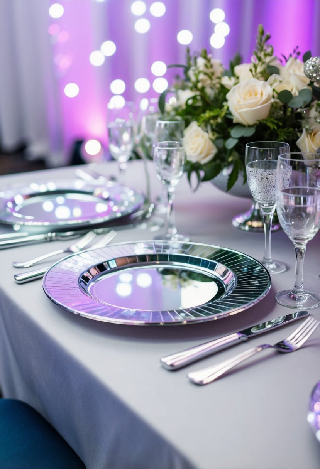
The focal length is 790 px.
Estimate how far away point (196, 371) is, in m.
0.99
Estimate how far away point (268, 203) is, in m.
1.24
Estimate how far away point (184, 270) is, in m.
1.26
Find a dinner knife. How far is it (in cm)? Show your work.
Position in the image: (226, 341)
Edges: (163, 365), (308, 312)
Apparent span = √((308 − 163)² + (365 − 312)²) = 154 px
Physical span ≈ 19.9 cm
Distance from the camera = focal length × physical span / apparent span = 790 × 19.9 / 154 = 102.1 cm
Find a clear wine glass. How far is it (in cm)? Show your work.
Position in the image: (265, 189)
Edges: (261, 142), (270, 272)
Apparent span = √((270 − 261)² + (272 − 142)²) = 130 px
Physical span ≈ 20.4 cm
Distance from the camera = focal length × physical span / apparent span = 790 × 20.4 / 130 = 124.0 cm
